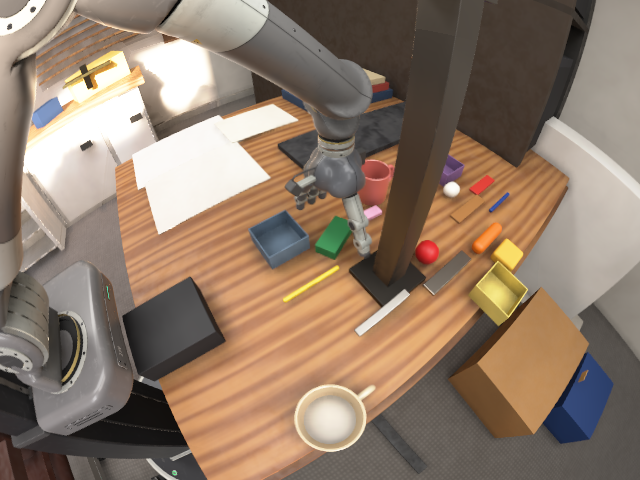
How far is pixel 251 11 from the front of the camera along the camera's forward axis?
180mm

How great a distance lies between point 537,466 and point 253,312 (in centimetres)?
150.9

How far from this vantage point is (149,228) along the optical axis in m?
0.69

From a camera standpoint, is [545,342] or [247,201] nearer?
[247,201]

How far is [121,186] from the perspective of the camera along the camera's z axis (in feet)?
2.72

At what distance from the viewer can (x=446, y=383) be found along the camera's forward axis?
1069mm

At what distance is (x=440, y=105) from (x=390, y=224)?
8.76 inches

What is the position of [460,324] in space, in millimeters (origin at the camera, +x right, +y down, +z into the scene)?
(287, 173, 503)

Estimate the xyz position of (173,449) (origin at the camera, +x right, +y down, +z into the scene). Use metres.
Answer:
(-0.447, 0.640, 0.599)

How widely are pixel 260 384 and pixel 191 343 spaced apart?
5.63 inches

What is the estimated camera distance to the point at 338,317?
1.734 feet

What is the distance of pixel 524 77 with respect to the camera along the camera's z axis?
24.82 inches

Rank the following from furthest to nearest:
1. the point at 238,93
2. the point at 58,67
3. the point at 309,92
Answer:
the point at 238,93, the point at 58,67, the point at 309,92

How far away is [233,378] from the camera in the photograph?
45.3 cm

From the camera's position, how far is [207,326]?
1.497 feet

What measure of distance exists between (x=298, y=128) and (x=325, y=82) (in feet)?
2.39

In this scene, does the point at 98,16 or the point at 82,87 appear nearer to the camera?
the point at 98,16

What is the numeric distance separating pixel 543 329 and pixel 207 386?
1.26m

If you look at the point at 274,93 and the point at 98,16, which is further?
the point at 274,93

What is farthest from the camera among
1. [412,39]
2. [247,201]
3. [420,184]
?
[412,39]

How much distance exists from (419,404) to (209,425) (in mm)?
973

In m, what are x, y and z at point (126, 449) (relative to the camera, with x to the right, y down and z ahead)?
(-0.458, 0.496, 0.413)

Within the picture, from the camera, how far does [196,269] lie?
0.60 metres
